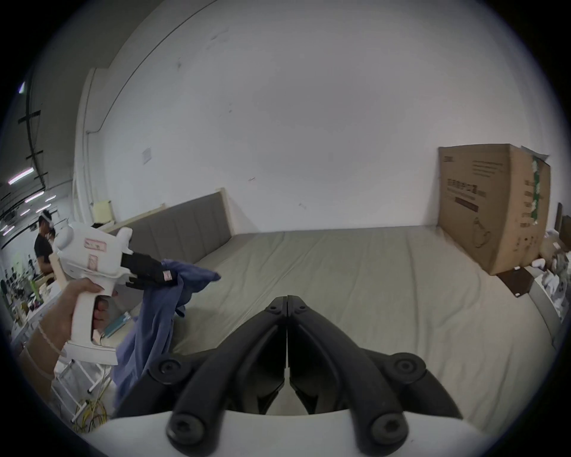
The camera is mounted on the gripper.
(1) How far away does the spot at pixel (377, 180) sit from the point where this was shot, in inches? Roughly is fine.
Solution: Roughly 35in.
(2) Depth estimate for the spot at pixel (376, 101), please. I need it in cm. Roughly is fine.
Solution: Roughly 71cm.
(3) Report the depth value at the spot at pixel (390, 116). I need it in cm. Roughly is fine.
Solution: Roughly 72cm.
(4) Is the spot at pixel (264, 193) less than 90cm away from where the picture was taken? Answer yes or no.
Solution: No.
